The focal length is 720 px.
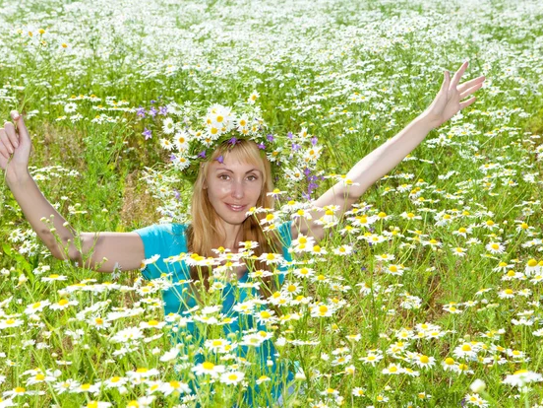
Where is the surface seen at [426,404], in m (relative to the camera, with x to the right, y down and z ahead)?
(0.60, 0.77, 2.77)

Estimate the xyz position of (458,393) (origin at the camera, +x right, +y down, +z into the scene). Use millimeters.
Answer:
(700, 708, 2698)

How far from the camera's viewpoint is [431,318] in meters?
3.98

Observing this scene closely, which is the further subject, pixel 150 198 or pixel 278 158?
pixel 150 198

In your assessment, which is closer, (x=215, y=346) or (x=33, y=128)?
(x=215, y=346)

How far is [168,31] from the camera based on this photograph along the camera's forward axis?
1076cm

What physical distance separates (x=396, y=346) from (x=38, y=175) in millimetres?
2873

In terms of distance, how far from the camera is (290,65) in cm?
821

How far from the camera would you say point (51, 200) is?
5.01 metres

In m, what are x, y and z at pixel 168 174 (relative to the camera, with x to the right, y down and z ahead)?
(-0.64, -0.18, 4.47)

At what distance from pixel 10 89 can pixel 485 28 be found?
7.86 meters

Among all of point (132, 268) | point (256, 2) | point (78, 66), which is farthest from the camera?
point (256, 2)

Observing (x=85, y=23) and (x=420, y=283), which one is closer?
(x=420, y=283)

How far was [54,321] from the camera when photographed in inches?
137

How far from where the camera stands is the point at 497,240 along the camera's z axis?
3975 millimetres

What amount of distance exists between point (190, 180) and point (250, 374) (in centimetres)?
160

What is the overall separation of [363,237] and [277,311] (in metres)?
0.67

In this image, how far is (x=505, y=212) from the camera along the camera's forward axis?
4718mm

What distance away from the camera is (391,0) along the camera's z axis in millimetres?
16988

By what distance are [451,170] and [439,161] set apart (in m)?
0.44

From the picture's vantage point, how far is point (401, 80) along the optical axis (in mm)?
6735

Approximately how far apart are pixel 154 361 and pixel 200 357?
1.11 metres

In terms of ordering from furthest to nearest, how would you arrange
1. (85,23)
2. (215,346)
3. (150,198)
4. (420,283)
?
(85,23) > (150,198) > (420,283) > (215,346)
